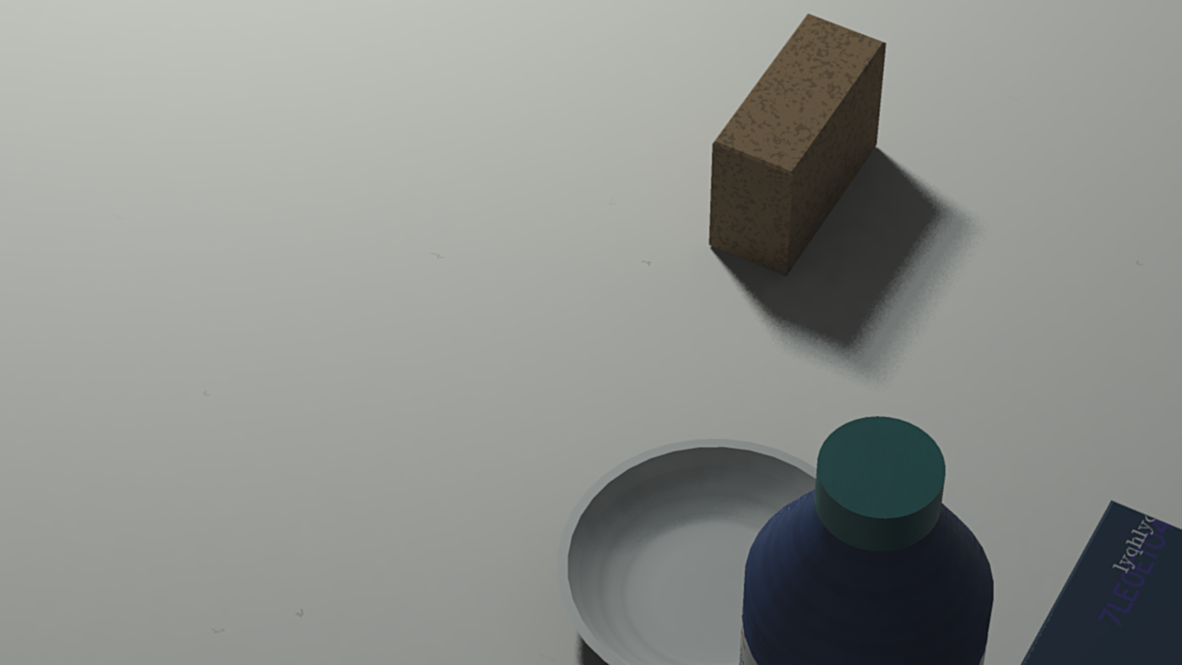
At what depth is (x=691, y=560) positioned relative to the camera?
2.938 feet

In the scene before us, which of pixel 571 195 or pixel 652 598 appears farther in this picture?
pixel 571 195

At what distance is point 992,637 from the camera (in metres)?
0.883

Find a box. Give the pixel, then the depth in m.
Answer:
(795, 143), 0.941 m

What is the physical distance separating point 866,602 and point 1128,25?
14.26 inches

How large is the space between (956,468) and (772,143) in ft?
0.368

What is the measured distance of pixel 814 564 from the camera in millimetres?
742

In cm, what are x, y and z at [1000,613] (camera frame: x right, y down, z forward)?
(11.6, 8.0, 88.8)

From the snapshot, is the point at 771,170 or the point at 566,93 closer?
the point at 771,170

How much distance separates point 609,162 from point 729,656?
7.69 inches

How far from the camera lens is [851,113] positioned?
0.964 meters

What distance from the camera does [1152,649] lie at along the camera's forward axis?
2.137 feet

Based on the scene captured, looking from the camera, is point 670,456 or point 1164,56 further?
point 1164,56

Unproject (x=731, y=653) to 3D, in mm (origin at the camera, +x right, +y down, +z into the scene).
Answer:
(39, 90, 875)

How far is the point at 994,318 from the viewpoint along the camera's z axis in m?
0.958

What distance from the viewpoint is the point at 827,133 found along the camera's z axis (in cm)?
94.9

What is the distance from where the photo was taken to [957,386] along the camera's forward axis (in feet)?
3.089

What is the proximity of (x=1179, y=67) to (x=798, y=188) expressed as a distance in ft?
0.529
